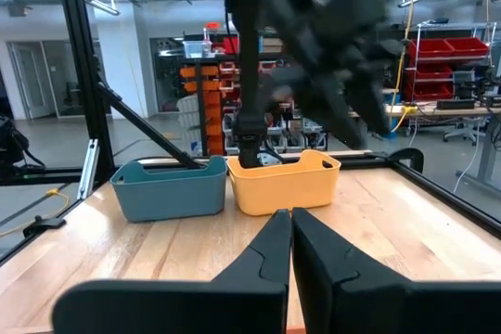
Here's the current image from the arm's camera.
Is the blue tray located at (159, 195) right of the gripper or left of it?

left

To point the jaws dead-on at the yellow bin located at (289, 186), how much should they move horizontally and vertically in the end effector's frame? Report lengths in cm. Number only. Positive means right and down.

[4.3, 16.5]

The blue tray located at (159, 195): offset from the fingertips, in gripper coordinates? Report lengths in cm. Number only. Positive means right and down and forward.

[-18.2, 16.9, 36.9]

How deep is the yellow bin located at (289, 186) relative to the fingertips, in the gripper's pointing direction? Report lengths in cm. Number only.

40.1

